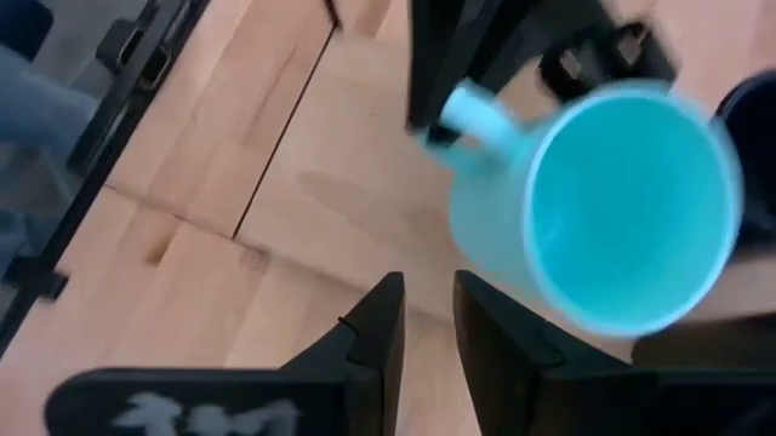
Q1. Relative to the dark mug near <747, 107>, is a leftward gripper move in the camera view a move toward or away from it?
Options: away from | toward
A1. away from

Q2. Where would you grab the dark mug near <747, 107>, its right or left side, to pull it out toward the nearest side edge of the image?
Options: left | right
A2. right

Q3. If I push the bright blue mug near <597, 195> from its left side, will it move away from the centre or toward the centre of the photo?
Options: away from the centre | toward the centre
A3. away from the centre

Q4. Suppose the camera faces due south. Is the handle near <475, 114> on the west or east side of the bright blue mug near <597, 195>?
Options: west | east
A4. east

Q5. Starting a slow upward pan at the bottom of the picture, which would a viewer see before the other: the handle or the bright blue mug near <597, 195>?
Options: the bright blue mug | the handle
A5. the bright blue mug

